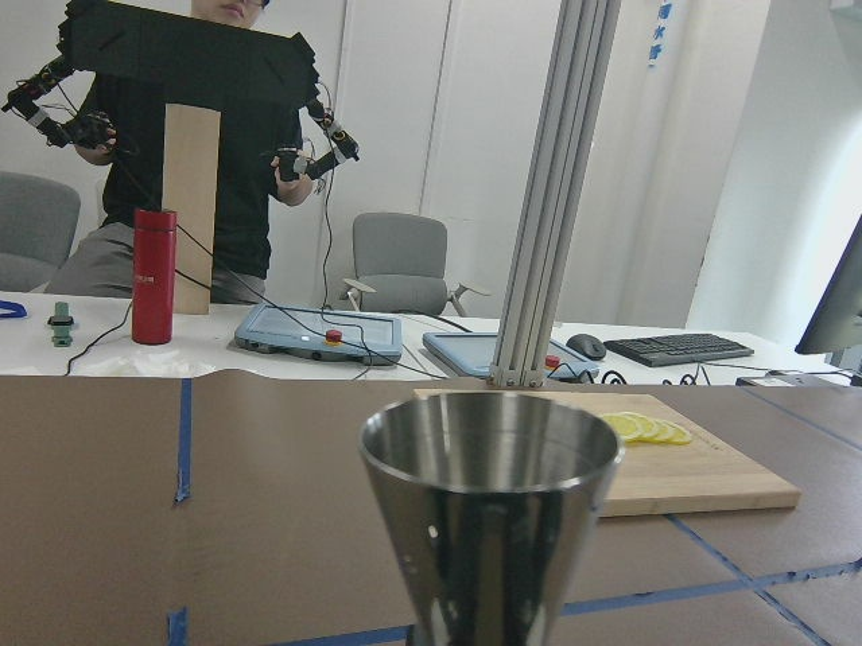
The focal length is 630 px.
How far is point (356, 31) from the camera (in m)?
2.41
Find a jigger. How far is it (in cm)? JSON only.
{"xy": [459, 460], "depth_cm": 14.2}
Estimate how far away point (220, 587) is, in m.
0.39
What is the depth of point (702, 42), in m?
2.44
